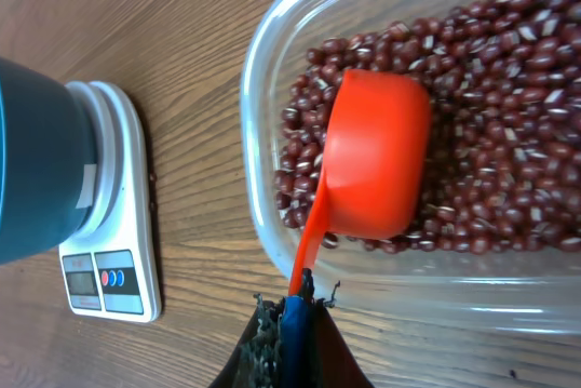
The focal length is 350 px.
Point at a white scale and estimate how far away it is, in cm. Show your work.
Position in the image: (107, 252)
Opposite edges: (89, 83), (114, 317)
Apparent span = √((114 - 89)² + (317 - 83)²) = 235 px
Real span ≈ 20.6 cm
Distance = focal length × real span / apparent span = 350 × 20.6 / 235 = 30.7 cm
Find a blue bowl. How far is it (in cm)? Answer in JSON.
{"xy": [28, 147], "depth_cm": 22.6}
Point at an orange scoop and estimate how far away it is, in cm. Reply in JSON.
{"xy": [378, 129], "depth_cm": 10.9}
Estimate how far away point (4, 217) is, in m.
0.222
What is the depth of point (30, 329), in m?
0.472
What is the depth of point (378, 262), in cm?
18.2
